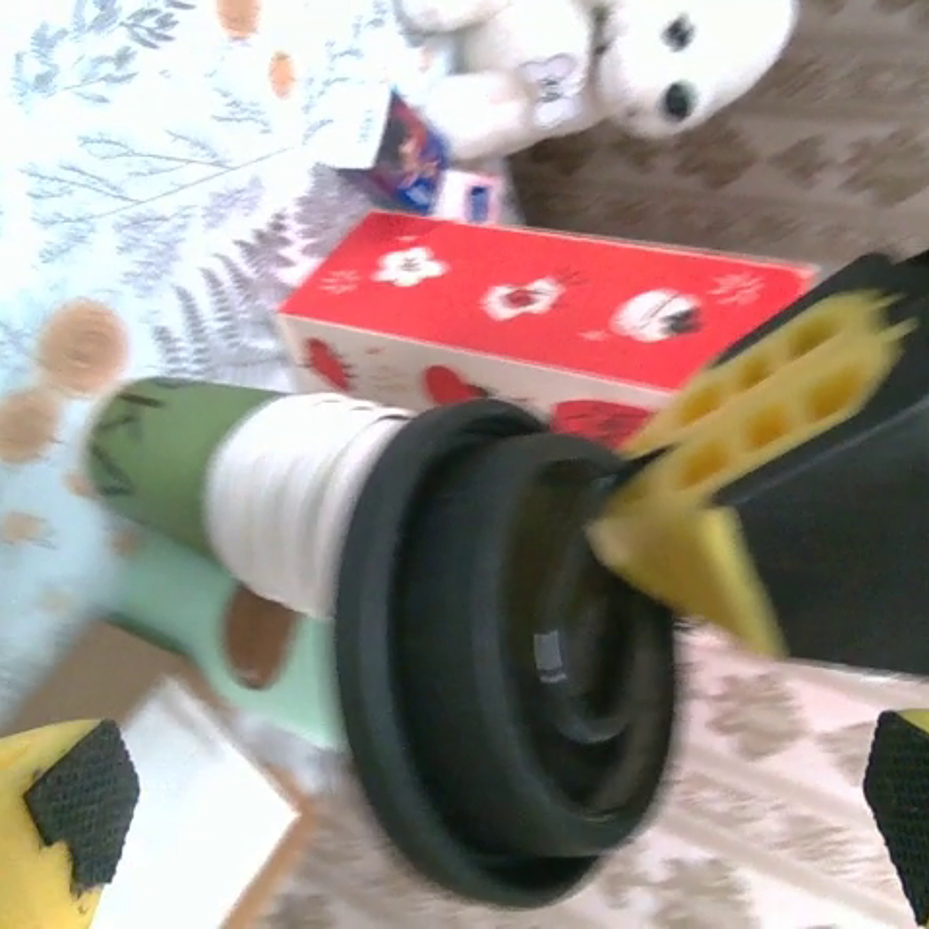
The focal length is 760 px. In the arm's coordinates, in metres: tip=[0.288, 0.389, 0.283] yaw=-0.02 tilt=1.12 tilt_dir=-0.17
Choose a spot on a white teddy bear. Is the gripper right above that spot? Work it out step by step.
White teddy bear: pixel (624, 59)
Spot straight below the gripper: (374, 700)
Offset right in the image: about 0.415 m
Offset up in the image: about 0.040 m
Image right, in the arm's axes = (cos(yaw), sin(yaw)) = (cos(-0.02), sin(-0.02)) = (1.000, -0.020)
Image up, in the arm's axes = (-sin(yaw), cos(yaw)) = (0.020, 1.000)
Move = offset right * image right + offset up * image up = 0.415 * (1.000, -0.020) + 0.040 * (0.020, 1.000) = (0.416, 0.032) m
Goal = tip + move = (0.288, 0.389) + (0.416, 0.032) = (0.704, 0.421) m
Distance to move = sqrt(0.416^2 + 0.032^2) = 0.417 m
Lined up (within 0.02 m)? 0.417 >= 0.02, so no
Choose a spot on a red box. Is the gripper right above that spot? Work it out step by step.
Red box: pixel (527, 320)
Spot straight below the gripper: (374, 700)
Offset right in the image: about 0.279 m
Offset up in the image: about -0.067 m, ignoring height (the point only appears above the landing spot because of the viewpoint)
Image right, in the arm's axes = (cos(yaw), sin(yaw)) = (cos(-0.02), sin(-0.02)) = (1.000, -0.020)
Image up, in the arm's axes = (-sin(yaw), cos(yaw)) = (0.020, 1.000)
Move = offset right * image right + offset up * image up = 0.279 * (1.000, -0.020) + (-0.067) * (0.020, 1.000) = (0.278, -0.073) m
Goal = tip + move = (0.288, 0.389) + (0.278, -0.073) = (0.566, 0.316) m
Distance to move = sqrt(0.278^2 + (-0.073)^2) = 0.287 m
Lined up (within 0.02 m)? 0.287 >= 0.02, so no
